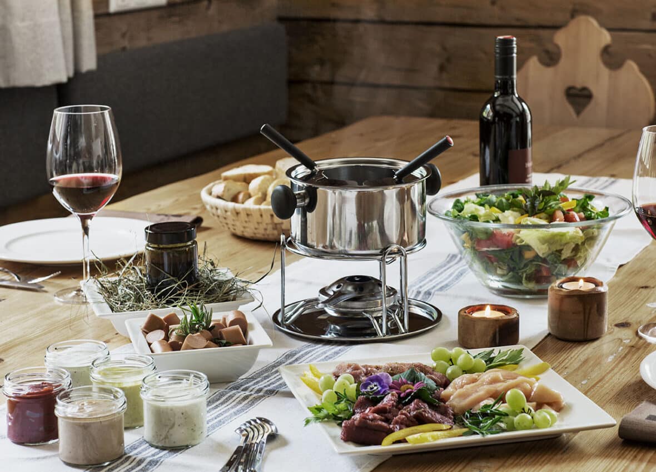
Give me a length estimate for the stainless steel fondue pot. (in m) Digits only. -> 0.2
Tell me the distance between the camera and the wine glass with red wine at pixel column 83, row 170. (in m) Digits only. -> 1.7
Please estimate the real-world length of the white serving dish at pixel column 567, row 416, taking its longest visible dimension. (in m) Digits only. -> 0.3
Looking at the picture, what's the actual width of the wine glass with red wine at pixel column 83, row 170? (in m) Digits only. -> 0.1
